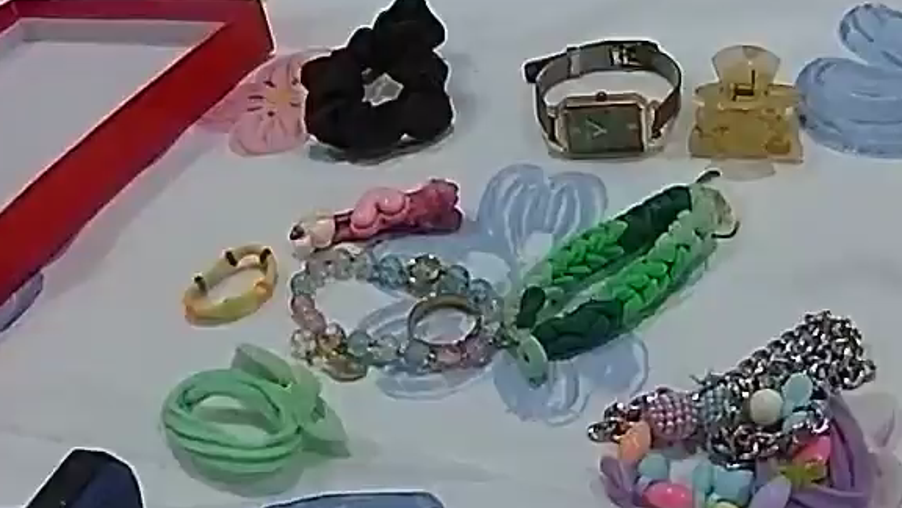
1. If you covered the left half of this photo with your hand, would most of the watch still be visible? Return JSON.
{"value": "yes"}
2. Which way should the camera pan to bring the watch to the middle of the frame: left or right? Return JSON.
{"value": "right"}
